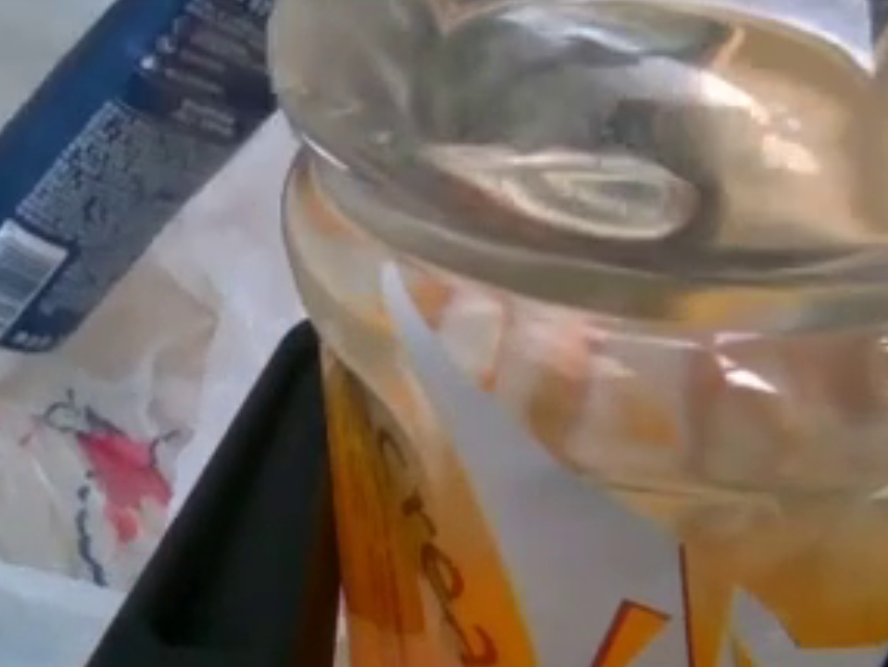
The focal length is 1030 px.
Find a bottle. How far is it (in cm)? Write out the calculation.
Position in the image: (151, 101)
Opposite edges: (53, 68), (191, 195)
Span in pixels = sqrt((191 - 53)**2 + (195 - 68)**2) = 188 px
Physical span ~ 5.7 cm
Distance from the camera = focal length * physical span / span in pixels = 1030 * 5.7 / 188 = 31.2 cm
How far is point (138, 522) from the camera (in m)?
0.364
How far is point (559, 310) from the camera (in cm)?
7.1
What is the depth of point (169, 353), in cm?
41.4
